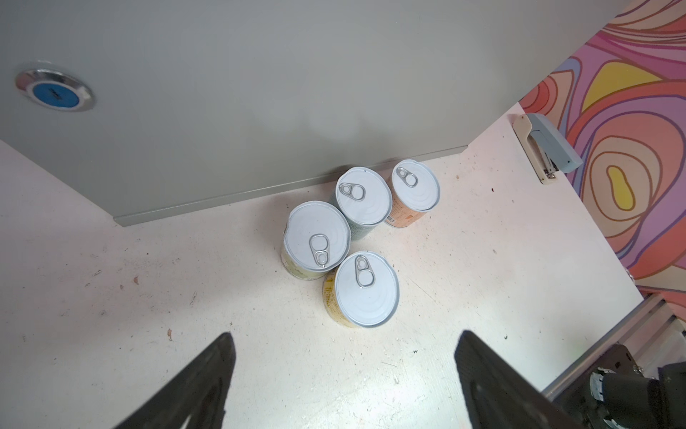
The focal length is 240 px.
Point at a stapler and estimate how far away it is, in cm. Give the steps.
Position in the image: (551, 154)
Edges: (528, 113), (561, 171)
Size in pixels = √((561 − 528)² + (171 − 113)²) = 67 px
Physical size ≈ 13.7 cm
Depth = focal length × physical size ÷ size in pixels = 240 × 13.7 ÷ 67 = 49.1 cm
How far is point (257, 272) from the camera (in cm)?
28.7
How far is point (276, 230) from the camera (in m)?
0.311
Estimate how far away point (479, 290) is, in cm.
37.2
